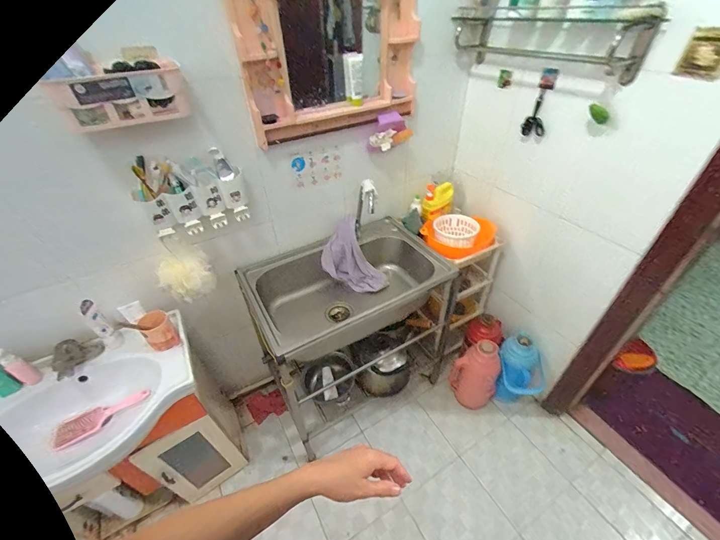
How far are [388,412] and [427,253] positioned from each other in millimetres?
747

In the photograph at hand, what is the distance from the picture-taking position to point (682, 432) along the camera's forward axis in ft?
4.37

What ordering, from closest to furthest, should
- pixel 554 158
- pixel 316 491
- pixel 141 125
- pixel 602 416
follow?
pixel 316 491 → pixel 141 125 → pixel 554 158 → pixel 602 416

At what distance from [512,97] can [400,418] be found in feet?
4.49

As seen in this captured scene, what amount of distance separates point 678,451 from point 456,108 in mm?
1641

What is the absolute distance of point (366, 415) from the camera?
1.46 meters

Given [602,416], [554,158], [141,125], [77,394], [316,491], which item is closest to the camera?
[316,491]

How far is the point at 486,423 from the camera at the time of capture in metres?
1.42

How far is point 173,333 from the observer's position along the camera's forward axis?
97.0cm

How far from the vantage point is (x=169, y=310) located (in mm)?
1051

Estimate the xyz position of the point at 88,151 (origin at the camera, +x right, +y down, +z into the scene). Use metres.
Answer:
(-0.583, -0.254, 0.685)

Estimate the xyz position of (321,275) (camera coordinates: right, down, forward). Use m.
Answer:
(-0.157, 0.024, 1.301)

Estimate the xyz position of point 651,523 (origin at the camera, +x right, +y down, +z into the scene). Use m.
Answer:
(1.056, 0.917, 1.157)

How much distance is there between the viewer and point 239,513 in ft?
1.26

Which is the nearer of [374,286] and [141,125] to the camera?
[141,125]

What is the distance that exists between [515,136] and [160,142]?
113.8 centimetres

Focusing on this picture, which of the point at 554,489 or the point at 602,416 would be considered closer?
the point at 554,489

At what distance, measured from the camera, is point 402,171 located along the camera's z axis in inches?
55.28

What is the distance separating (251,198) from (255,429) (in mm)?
1041

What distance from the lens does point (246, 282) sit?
117.7 cm

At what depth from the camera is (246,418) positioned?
1.45 metres

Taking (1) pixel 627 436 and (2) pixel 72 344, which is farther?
(1) pixel 627 436

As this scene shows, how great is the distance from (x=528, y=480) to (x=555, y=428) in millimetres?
277
